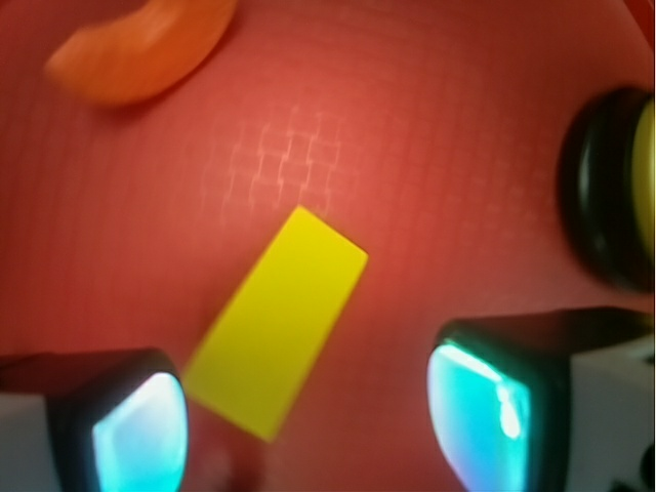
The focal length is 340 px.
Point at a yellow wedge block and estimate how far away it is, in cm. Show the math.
Position in the image: (249, 368)
Opposite edges: (234, 297), (322, 345)
Size in the image = √((322 - 234)² + (345 - 297)²) = 100 px
True size ≈ 3.0 cm
Depth = focal length × true size / size in the image = 340 × 3.0 / 100 = 10.2 cm
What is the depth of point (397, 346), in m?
0.125
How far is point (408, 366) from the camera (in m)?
0.126
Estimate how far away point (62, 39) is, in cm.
10.4
